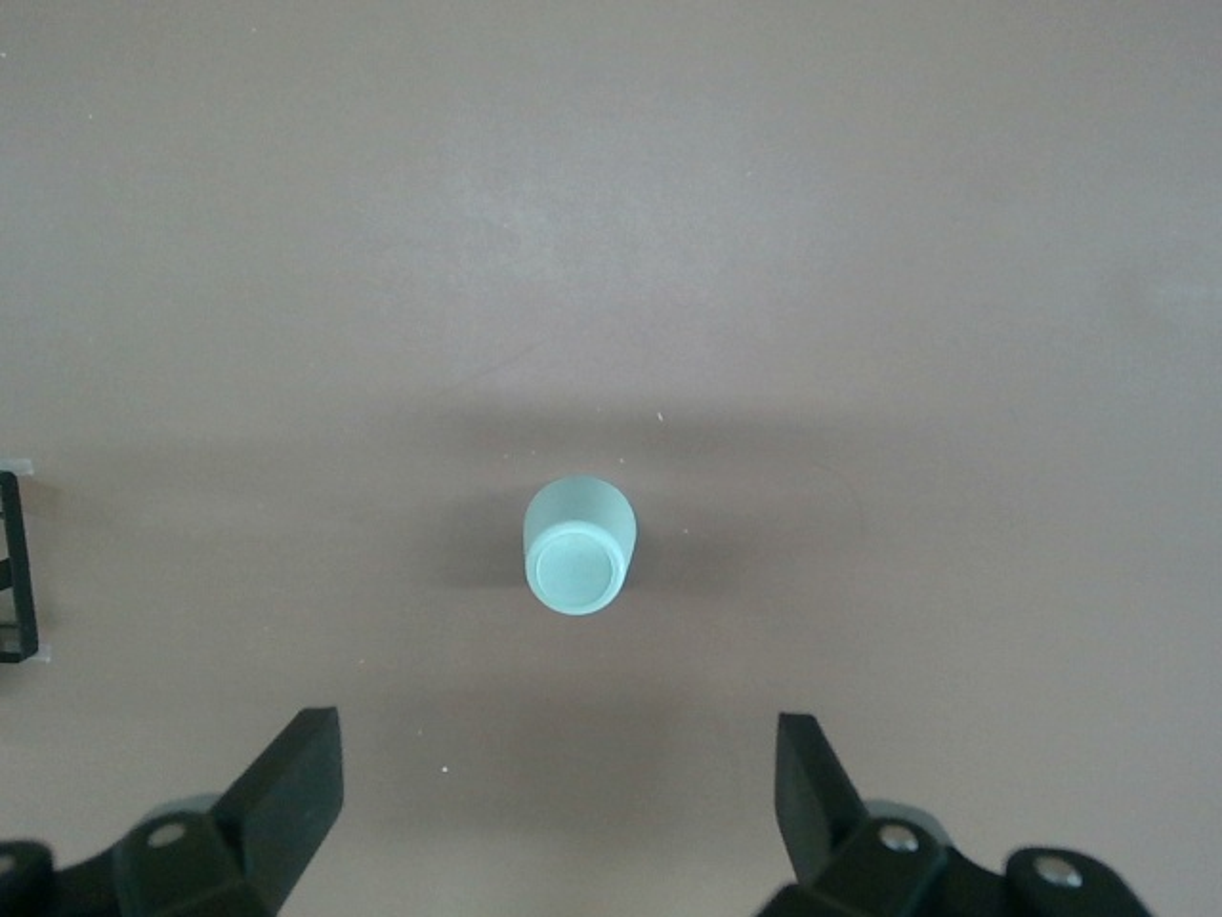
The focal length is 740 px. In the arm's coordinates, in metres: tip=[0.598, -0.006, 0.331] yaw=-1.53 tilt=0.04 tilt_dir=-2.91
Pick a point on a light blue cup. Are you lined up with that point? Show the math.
Light blue cup: at (579, 530)
Spot straight below the gripper: (590, 471)
Error right in the image ≈ -0.006 m
Error up in the image ≈ -0.019 m
Image right, in the arm's axes = (cos(yaw), sin(yaw)) = (cos(-1.53), sin(-1.53)) = (0.041, -0.999)
Image up, in the arm's axes = (-sin(yaw), cos(yaw)) = (0.999, 0.041)
Move = error right · image right + error up · image up = -0.006 · (0.041, -0.999) + (-0.019) · (0.999, 0.041) = (-0.019, 0.005) m
New position = tip + move = (0.598, -0.006) + (-0.019, 0.005) = (0.579, -0.001) m
Distance to move = √((-0.019)² + 0.005²) = 0.01965 m
Lined up (within 0.02 m)? 0.01965 < 0.02, so yes
